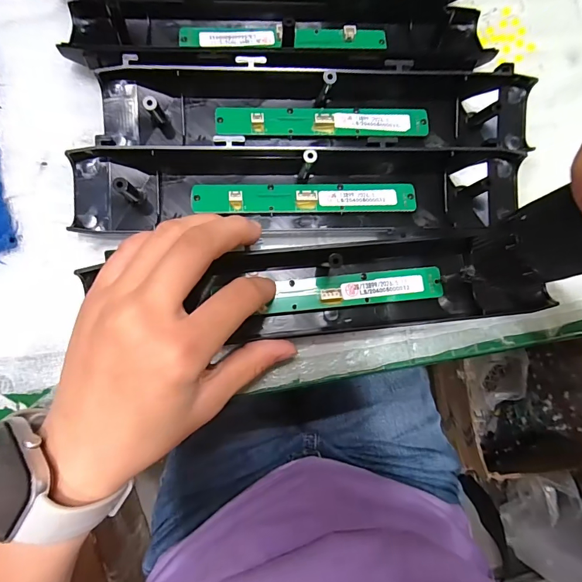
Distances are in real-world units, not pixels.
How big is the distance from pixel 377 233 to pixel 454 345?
0.282 ft

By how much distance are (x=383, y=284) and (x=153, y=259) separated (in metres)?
0.133

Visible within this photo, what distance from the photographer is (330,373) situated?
241 mm

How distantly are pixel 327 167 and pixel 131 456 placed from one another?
0.198 metres

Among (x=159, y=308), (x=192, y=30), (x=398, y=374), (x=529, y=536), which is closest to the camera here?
(x=159, y=308)

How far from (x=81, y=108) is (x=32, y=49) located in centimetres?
5.1

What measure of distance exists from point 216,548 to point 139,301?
255 millimetres

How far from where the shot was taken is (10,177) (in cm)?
24.2

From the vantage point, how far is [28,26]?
0.259 m

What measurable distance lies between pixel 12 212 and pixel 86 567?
64.5 cm

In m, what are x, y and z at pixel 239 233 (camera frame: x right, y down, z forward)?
(-0.025, -0.028, 0.193)

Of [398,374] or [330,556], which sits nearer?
[330,556]

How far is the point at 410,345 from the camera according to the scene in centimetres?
24.9

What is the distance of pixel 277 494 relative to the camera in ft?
1.126

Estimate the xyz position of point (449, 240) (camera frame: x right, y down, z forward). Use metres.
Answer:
(0.100, -0.032, 0.248)

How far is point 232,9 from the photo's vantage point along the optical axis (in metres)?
0.262

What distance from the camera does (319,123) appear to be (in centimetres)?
25.2

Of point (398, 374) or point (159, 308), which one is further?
point (398, 374)

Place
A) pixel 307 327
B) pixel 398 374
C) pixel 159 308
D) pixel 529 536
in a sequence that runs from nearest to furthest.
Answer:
1. pixel 159 308
2. pixel 307 327
3. pixel 398 374
4. pixel 529 536

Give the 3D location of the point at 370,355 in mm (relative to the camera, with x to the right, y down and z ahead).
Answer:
(50, 40, 245)

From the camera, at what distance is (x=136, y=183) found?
24.0 centimetres

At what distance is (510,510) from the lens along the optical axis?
0.905 metres
